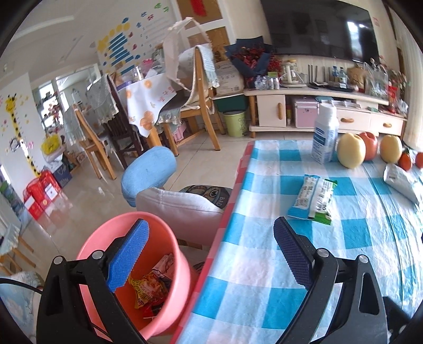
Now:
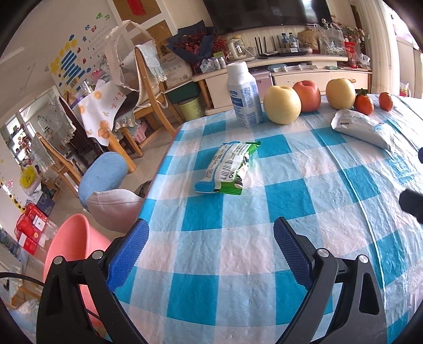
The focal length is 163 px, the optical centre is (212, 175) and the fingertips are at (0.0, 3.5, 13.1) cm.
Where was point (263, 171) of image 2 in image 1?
[338, 207]
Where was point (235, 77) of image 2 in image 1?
[326, 118]
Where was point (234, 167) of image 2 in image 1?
[325, 201]
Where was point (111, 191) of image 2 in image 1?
[182, 194]
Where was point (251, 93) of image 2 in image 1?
[333, 135]
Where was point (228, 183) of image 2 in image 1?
[320, 214]
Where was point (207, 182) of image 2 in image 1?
[302, 209]
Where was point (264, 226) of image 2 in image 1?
[342, 251]
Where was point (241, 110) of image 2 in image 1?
[321, 147]
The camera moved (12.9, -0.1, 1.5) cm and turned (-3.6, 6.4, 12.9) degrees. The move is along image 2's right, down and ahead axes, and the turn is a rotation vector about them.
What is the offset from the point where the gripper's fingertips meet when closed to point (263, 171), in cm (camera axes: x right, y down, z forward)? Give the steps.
Same point in image 1: (338, 207)
Lens distortion: too large to triangulate
Estimated depth ≈ 22.9 cm
Right of the camera ≈ 7.4 cm
Down from the camera ≈ -0.5 cm
From the fingertips = (right, down, depth) − fingertips = (7.4, -0.5, 22.9) − (0.0, 3.5, 13.1) = (7.4, -4.0, 9.8) cm
If I closed now, would that point be between the fingertips? no
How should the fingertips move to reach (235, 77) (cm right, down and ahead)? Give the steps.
Same point in image 1: (326, 118)
Lens distortion: too large to triangulate
Estimated depth ≈ 25.9 cm
Right of the camera ≈ 4.3 cm
Down from the camera ≈ -18.0 cm
From the fingertips = (right, down, depth) − fingertips = (4.3, -18.0, 25.9) − (0.0, 3.5, 13.1) = (4.3, -21.5, 12.8) cm
If I closed now, would that point be between the fingertips? no
